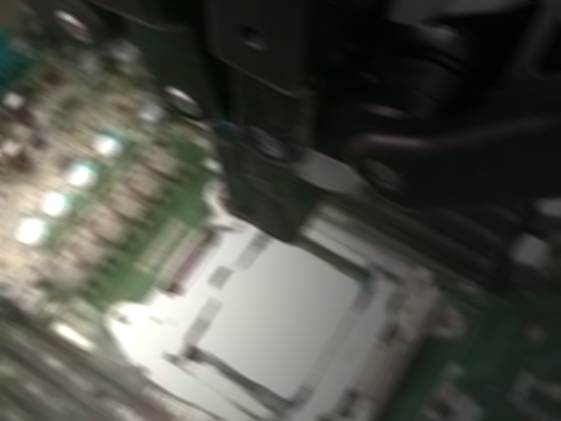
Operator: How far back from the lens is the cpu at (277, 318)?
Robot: ~256 mm
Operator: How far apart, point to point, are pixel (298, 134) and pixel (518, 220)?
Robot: ~168 mm
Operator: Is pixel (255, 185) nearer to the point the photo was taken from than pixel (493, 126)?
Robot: no
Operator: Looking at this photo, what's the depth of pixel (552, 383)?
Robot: ~246 mm
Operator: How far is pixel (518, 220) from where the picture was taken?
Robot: ~267 mm
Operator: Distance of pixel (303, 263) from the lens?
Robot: ~263 mm
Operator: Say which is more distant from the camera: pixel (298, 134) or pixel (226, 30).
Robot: pixel (298, 134)
